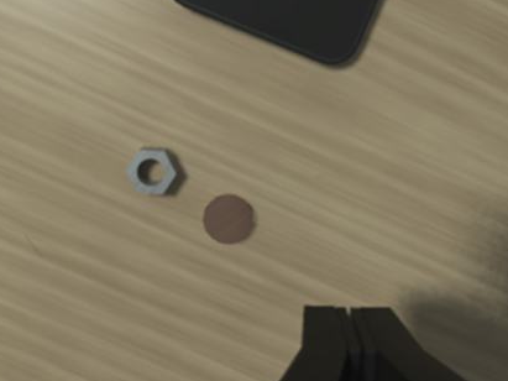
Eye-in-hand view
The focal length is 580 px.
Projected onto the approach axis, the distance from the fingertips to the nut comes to 3.5 inches.
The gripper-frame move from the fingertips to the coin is 1.2 inches to the left, 0.2 inches up and 3.6 inches forward.
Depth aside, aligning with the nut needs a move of 2.4 inches to the left and 0.8 inches up.
